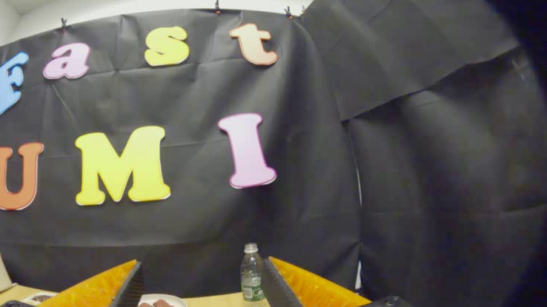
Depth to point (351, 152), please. About 99.1 centimeters
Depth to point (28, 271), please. About 41.9 centimeters
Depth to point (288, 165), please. About 94.2 centimeters
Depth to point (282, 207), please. About 89.0 centimeters
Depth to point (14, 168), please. About 50.9 centimeters
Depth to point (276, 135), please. About 93.7 centimeters
